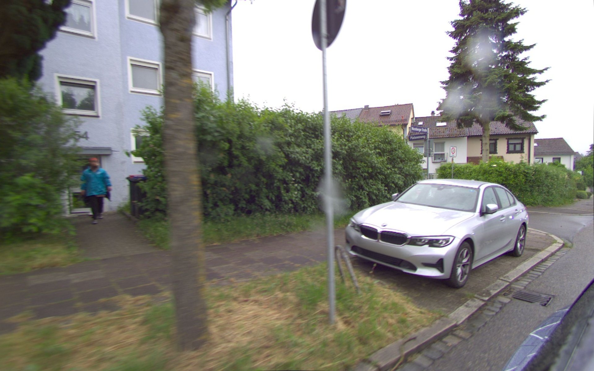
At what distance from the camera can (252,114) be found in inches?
302

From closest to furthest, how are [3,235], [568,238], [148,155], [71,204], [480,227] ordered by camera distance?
1. [480,227]
2. [3,235]
3. [148,155]
4. [568,238]
5. [71,204]

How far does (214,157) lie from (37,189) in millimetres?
2991

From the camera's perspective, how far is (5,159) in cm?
519

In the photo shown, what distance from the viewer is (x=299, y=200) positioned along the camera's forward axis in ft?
27.6

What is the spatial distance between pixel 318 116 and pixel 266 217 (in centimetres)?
348

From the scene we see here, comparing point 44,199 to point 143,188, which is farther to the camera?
point 143,188

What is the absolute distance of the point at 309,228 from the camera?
25.2 ft

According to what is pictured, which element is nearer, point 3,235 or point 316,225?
point 3,235

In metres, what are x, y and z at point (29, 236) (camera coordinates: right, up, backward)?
(-4.63, -0.92, -5.39)

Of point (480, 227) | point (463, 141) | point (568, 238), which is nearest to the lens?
point (480, 227)

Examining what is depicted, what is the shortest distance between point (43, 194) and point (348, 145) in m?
7.43

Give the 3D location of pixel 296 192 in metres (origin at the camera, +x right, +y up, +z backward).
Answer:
(0.09, -0.29, -8.50)

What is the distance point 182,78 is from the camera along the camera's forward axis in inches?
89.7

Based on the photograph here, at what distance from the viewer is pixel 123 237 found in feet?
20.5

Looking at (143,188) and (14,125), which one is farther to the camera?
(143,188)

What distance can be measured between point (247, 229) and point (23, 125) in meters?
4.30

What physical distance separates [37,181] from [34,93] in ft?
5.70

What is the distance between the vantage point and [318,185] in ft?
30.4

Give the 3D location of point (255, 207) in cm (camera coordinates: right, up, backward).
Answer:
(-95, -61, -767)

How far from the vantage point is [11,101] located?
4.94 m

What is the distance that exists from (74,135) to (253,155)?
751 centimetres

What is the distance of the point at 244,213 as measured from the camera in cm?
790
